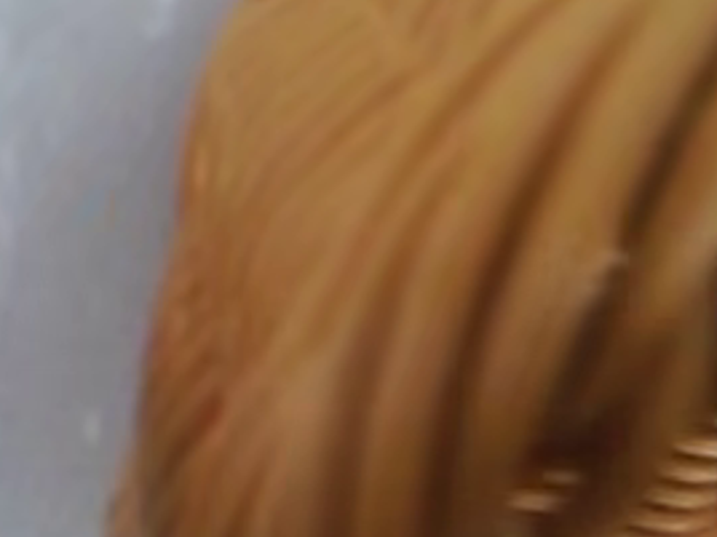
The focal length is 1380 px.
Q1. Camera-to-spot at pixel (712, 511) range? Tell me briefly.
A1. Estimated at 21.0 cm.

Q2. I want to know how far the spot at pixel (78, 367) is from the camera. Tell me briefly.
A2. It's 18.1 cm away.

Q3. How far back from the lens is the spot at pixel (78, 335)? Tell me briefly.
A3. The depth is 17.9 cm.

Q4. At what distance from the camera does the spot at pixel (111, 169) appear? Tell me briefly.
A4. Estimated at 16.6 cm.

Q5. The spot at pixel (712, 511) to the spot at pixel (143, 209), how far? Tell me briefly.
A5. I get 9.7 cm.

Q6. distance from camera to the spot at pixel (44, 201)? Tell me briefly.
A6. 16.5 cm or so.

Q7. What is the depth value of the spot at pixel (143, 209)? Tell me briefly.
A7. I'd estimate 17.1 cm.

